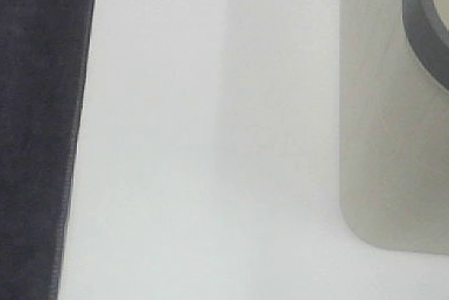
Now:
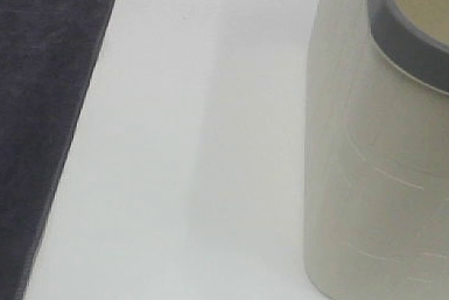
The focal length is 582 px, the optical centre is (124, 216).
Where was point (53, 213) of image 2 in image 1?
[76, 177]
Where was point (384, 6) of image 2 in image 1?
[420, 0]
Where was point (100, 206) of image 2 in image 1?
[123, 162]
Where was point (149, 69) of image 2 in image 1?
out of view
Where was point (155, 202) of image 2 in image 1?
[179, 151]
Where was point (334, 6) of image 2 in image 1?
out of view
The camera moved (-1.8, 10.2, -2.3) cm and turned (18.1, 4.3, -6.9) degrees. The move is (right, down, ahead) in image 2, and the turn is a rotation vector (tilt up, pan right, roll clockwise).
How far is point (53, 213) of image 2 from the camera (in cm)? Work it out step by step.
In image 1: (76, 177)
Lens distortion: small
With the camera's turn undone = (76, 177) rotated by (-18.1, -4.3, 6.9) degrees = (23, 356)
Parallax in y = 356 - 213 = 143 px
Pixels from centre = 356 - 216 = 140 px
Depth = (focal length × move down - pixels from centre × move ahead) / parallax = (582 × 10.2 - 140 × (-2.3)) / 143 = (5936.4 - (-322)) / 143 = 6258.4 / 143 = 43.8 cm
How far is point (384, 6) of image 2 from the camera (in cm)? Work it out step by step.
In image 1: (420, 0)
Lens distortion: small
With the camera's turn undone = (420, 0) rotated by (-18.1, -4.3, 6.9) degrees = (364, 227)
Parallax in y = 227 - 6 = 221 px
Pixels from centre = 227 - 216 = 11 px
Depth = (focal length × move down - pixels from centre × move ahead) / parallax = (582 × 10.2 - 11 × (-2.3)) / 221 = (5936.4 - (-25.3)) / 221 = 5961.7 / 221 = 27.0 cm
